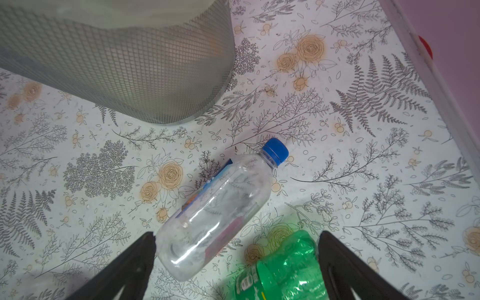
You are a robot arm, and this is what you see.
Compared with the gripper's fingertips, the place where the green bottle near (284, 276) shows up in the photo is lower.
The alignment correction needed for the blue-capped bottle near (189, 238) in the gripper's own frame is 5 cm left and 7 cm down.
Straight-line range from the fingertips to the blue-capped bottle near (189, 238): 10 cm.
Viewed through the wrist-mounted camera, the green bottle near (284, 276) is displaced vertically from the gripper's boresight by 9 cm down.
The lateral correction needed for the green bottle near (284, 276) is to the right.
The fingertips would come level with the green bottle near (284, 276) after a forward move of 3 cm.
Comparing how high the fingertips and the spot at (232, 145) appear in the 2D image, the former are lower.
